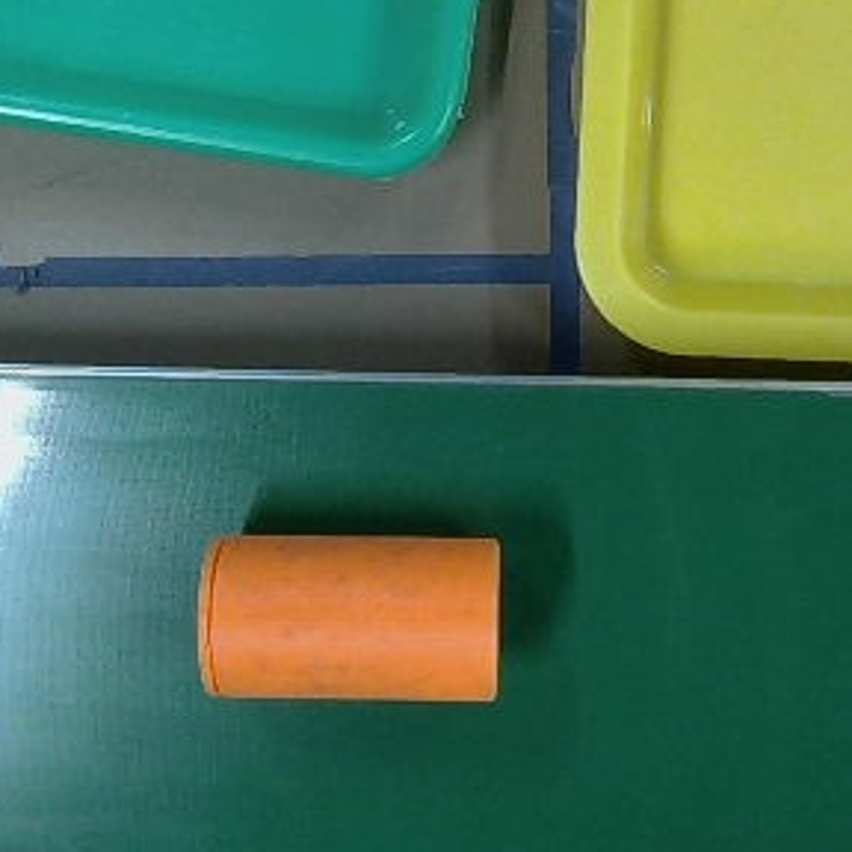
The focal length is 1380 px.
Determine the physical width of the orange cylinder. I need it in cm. It's about 4.3 centimetres across.
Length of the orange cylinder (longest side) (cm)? Roughly 8.0 centimetres.
